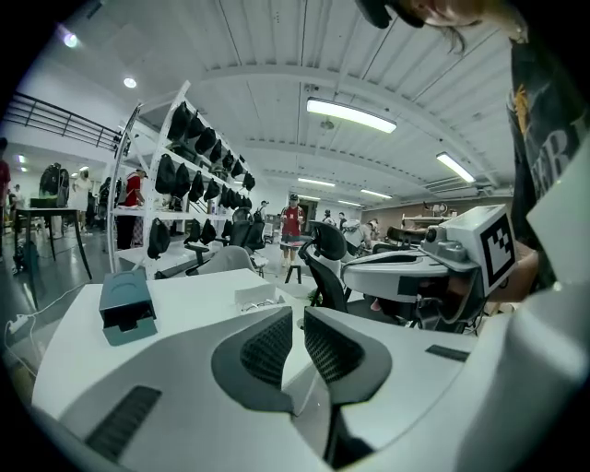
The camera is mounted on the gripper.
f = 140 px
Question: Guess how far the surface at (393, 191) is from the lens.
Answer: approx. 411 cm

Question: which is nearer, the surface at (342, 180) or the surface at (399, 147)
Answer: the surface at (399, 147)

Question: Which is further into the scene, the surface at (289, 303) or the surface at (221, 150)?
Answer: the surface at (221, 150)

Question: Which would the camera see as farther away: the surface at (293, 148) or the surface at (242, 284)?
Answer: the surface at (293, 148)

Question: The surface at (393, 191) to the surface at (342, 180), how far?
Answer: approx. 184 cm

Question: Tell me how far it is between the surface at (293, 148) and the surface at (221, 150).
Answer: approx. 204 cm

